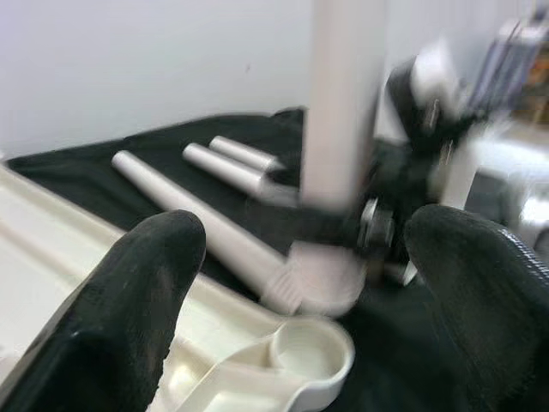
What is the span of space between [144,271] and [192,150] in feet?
1.855

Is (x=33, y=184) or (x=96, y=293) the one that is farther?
(x=33, y=184)

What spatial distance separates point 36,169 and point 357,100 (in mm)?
485

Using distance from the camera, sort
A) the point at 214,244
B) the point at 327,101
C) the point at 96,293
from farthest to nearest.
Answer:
the point at 214,244 > the point at 327,101 > the point at 96,293

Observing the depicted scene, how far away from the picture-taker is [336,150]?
191mm

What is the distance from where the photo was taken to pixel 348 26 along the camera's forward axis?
171 mm

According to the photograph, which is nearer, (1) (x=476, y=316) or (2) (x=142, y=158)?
(1) (x=476, y=316)

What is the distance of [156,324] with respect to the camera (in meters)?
0.069

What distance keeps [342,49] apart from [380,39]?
0.070 ft

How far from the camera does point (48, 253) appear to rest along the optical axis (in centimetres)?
37.0

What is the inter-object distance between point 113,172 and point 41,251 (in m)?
0.203

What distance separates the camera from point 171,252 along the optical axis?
7.8 centimetres

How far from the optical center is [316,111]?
0.191 metres

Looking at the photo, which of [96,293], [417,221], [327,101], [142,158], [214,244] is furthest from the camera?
[142,158]

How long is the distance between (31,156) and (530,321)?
0.586 metres

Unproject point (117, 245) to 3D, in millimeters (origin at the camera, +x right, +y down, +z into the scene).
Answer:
(-34, 9, 75)

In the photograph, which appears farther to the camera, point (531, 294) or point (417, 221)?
point (417, 221)

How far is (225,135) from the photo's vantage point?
0.726 m

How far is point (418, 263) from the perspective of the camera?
0.316ft

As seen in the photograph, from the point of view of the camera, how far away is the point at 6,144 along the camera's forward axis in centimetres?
44.6

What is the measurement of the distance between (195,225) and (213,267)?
27.5 centimetres

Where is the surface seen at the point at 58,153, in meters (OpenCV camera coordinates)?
(-0.325, -0.078, 0.516)

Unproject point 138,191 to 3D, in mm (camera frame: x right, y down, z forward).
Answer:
(-208, -21, 523)
